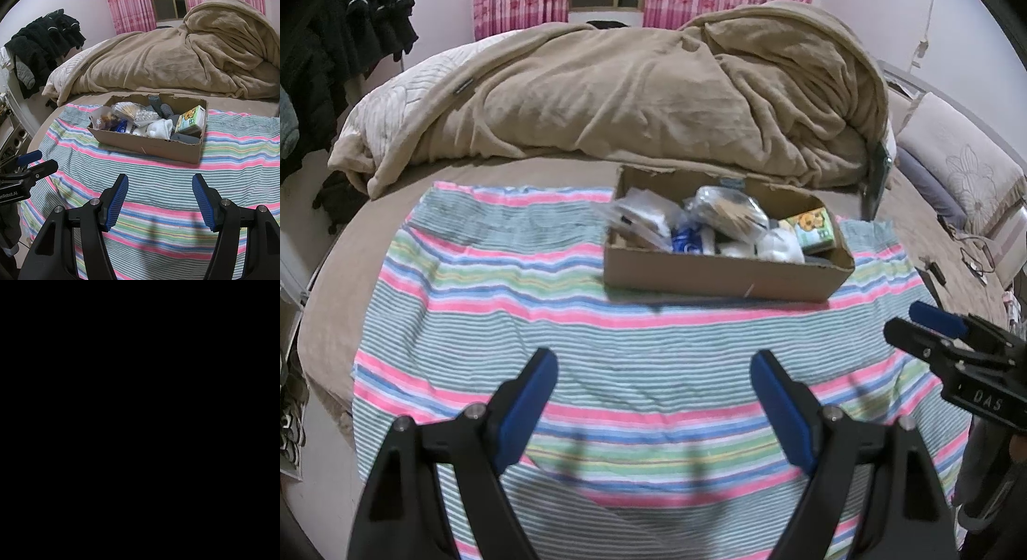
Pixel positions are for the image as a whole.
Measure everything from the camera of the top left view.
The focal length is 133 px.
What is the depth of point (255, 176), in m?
0.193
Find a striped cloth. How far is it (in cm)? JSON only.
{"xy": [237, 164], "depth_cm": 22.6}
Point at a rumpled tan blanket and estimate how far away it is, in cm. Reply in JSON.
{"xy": [183, 56], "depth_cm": 39.6}
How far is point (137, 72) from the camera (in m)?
0.457
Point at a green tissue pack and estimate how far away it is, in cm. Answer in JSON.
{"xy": [190, 123], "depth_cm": 23.3}
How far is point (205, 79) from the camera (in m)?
0.406
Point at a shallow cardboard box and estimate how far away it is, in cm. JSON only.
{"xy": [162, 148], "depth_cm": 23.7}
